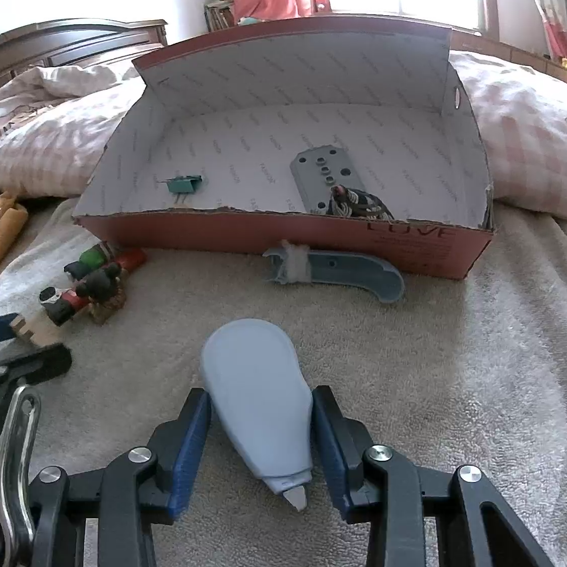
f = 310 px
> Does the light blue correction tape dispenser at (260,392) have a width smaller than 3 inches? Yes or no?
Yes
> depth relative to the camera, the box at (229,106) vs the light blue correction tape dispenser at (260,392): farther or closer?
Farther
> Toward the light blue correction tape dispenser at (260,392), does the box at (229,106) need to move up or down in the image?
Down
